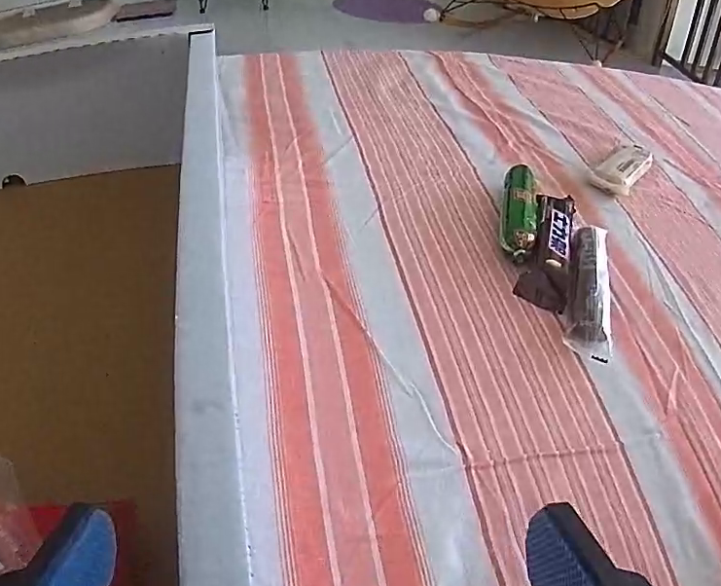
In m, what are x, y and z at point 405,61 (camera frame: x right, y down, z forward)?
(0.049, -0.244, 0.599)

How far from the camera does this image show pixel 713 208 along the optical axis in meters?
0.449

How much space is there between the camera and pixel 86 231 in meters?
0.347

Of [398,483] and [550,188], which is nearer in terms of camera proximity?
[398,483]

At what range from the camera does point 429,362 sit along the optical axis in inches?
11.70

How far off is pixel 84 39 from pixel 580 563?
0.404 m

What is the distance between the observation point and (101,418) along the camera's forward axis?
0.251 metres

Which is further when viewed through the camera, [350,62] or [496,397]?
[350,62]

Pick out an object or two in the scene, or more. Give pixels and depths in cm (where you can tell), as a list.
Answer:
- striped table [406, 458]: 25.4 cm
- white-walled box [201, 361]

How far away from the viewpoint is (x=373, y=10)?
94.16 inches

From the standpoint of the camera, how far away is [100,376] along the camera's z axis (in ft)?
0.879

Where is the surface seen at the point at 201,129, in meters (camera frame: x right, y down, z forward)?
(-0.068, -0.072, 0.249)

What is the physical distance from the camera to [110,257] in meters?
0.331

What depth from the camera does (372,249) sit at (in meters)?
0.359

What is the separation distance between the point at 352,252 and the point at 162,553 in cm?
20.6

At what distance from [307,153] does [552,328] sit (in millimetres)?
223

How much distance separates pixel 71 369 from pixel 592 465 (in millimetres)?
254

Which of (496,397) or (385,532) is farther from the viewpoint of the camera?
(496,397)
